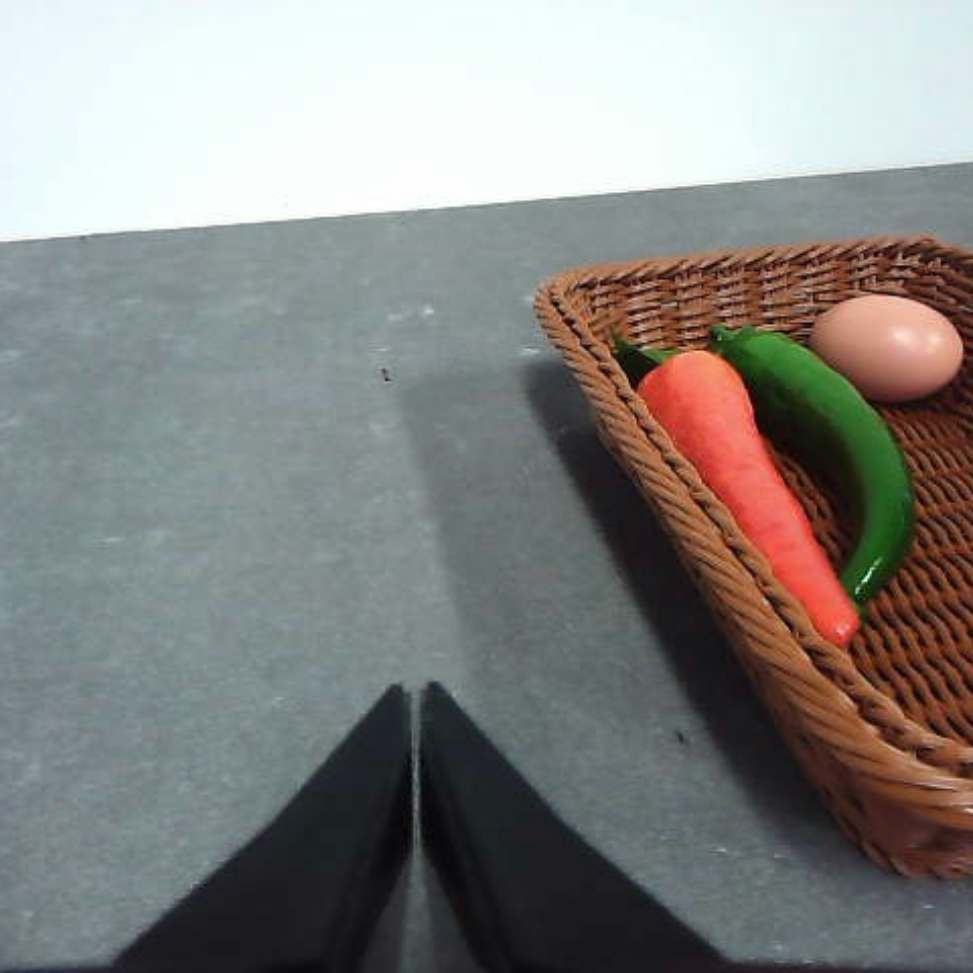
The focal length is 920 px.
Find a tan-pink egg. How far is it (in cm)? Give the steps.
Pixel: (899, 349)
Edge pixels: (844, 302), (941, 388)
Size in the image = √((941 - 844)² + (388 - 302)²) = 130 px
True size ≈ 5.3 cm
Depth = focal length · true size / size in the image = 920 · 5.3 / 130 = 37.5 cm
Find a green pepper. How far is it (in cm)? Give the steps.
Pixel: (813, 410)
Edge pixels: (800, 459), (880, 415)
Size in the image = √((880 - 800)² + (459 - 415)²) = 91 px
True size ≈ 3.5 cm
Depth = focal length · true size / size in the image = 920 · 3.5 / 91 = 35.4 cm
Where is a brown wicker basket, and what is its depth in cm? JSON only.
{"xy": [965, 667], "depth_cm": 26.9}
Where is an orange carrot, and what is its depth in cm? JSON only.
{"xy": [696, 394], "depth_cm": 33.8}
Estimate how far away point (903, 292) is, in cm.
42.2
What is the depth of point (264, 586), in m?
0.339
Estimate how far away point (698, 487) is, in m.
0.262
